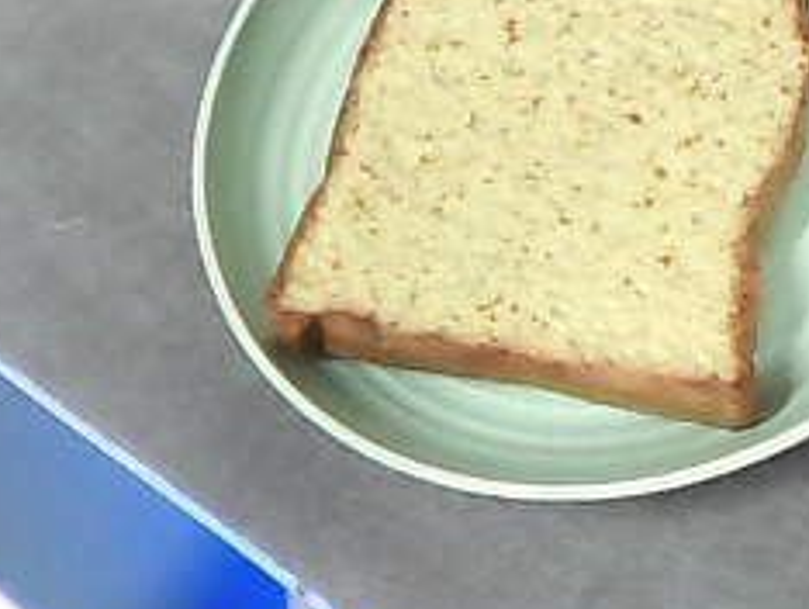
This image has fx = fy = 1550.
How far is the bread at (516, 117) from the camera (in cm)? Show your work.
True size: about 11.0 cm
Edges: (350, 88), (792, 167)
Size in pixels = sqrt((792 - 350)^2 + (167 - 88)^2) = 449 px
Depth = focal length * true size / size in pixels = 1550 * 11.0 / 449 = 38.0 cm
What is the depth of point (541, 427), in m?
0.369
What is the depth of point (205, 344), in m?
0.409
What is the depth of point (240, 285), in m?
0.389
